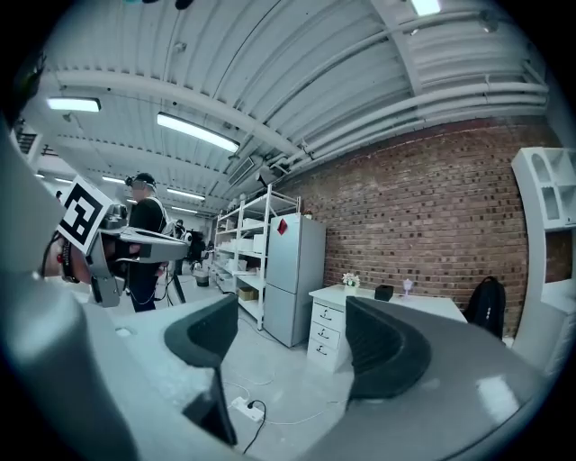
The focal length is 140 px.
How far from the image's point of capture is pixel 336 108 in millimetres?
1365

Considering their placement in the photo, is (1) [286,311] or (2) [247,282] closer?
(1) [286,311]

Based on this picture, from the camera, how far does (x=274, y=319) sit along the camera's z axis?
4.997 feet

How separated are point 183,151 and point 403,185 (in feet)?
12.48

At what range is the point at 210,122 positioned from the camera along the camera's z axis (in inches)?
63.93

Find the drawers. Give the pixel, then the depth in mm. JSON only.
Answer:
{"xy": [324, 336], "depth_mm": 1058}

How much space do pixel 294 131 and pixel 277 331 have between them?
2812 millimetres

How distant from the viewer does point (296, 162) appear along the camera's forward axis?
7.077ft

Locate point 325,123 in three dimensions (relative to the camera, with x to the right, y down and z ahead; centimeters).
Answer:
(56.8, -157.4, 163.6)

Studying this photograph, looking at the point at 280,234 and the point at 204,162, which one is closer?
the point at 280,234

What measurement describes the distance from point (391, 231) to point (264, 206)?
1.91m

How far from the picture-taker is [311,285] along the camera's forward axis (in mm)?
1548

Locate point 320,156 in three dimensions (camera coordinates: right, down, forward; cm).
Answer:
(50.5, -110.8, 180.5)

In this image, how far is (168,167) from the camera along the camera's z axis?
2781mm

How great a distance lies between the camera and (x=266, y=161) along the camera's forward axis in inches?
96.37

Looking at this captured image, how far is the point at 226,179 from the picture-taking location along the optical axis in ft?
11.19

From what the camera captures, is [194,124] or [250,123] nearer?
[194,124]

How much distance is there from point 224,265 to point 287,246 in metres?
2.10
